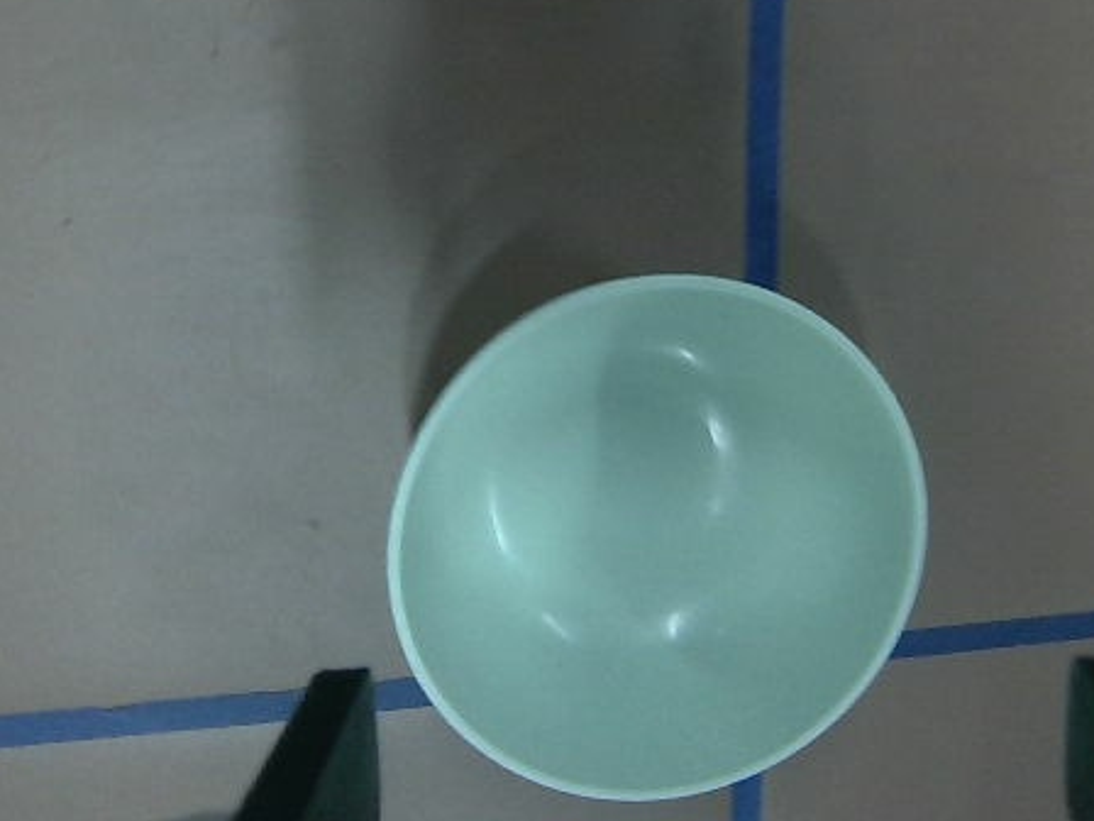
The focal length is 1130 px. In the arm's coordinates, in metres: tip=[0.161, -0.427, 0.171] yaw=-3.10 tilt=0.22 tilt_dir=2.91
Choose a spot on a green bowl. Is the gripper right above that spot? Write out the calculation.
Green bowl: pixel (655, 543)
Going straight down, the gripper lands at: (558, 398)
Error right in the image: about 0.028 m
Error up in the image: about -0.047 m
Image right, in the arm's axes = (cos(yaw), sin(yaw)) = (cos(-3.10), sin(-3.10)) = (-0.999, -0.042)
Image up, in the arm's axes = (-sin(yaw), cos(yaw)) = (0.042, -0.999)
Move = error right * image right + error up * image up = 0.028 * (-0.999, -0.042) + (-0.047) * (0.042, -0.999) = (-0.030, 0.046) m
New position = tip + move = (0.161, -0.427) + (-0.030, 0.046) = (0.131, -0.381) m
Distance to move = sqrt((-0.030)^2 + 0.046^2) = 0.055 m
Lined up (within 0.02 m)? 0.055 >= 0.02, so no
